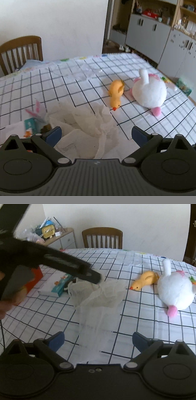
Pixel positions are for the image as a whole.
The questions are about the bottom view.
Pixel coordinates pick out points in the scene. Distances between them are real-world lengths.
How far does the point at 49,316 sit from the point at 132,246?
3.785 ft

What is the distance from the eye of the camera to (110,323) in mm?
240

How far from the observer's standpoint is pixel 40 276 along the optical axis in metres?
0.41

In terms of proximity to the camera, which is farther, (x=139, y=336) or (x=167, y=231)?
(x=167, y=231)

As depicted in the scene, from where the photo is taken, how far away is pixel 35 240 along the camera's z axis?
2.472 feet

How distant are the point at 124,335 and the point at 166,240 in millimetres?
1202

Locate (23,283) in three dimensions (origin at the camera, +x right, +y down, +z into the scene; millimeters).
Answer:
(-104, -27, 132)

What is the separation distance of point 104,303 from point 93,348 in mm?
107

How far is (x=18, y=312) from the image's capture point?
297 mm

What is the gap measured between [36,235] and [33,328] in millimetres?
881

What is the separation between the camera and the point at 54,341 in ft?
0.32

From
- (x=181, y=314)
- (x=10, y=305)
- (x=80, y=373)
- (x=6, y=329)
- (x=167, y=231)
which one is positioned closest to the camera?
(x=80, y=373)

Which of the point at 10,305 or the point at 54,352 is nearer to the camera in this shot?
the point at 54,352

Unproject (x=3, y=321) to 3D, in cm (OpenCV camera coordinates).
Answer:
(-32.3, 6.0, 27.9)

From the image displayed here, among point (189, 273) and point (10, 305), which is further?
point (189, 273)

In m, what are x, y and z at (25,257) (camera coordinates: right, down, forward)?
(-0.078, -0.049, 0.096)

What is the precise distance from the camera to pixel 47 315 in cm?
27.5

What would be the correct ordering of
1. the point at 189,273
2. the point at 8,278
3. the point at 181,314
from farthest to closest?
1. the point at 189,273
2. the point at 181,314
3. the point at 8,278

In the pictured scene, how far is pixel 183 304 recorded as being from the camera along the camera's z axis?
0.21 m

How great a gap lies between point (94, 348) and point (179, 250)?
4.376ft

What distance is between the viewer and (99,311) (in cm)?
26.3

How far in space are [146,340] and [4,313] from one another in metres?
0.18

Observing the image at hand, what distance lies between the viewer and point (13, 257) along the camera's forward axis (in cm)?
9.2
